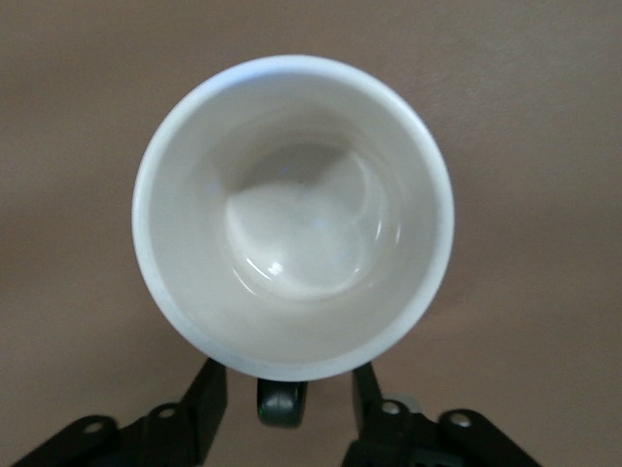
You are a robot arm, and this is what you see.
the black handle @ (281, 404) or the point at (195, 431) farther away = black handle @ (281, 404)
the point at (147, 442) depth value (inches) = 3.9
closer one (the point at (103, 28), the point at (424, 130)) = point at (424, 130)
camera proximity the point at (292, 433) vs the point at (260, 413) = point at (260, 413)
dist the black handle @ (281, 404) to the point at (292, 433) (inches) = 3.1
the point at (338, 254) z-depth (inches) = 7.5
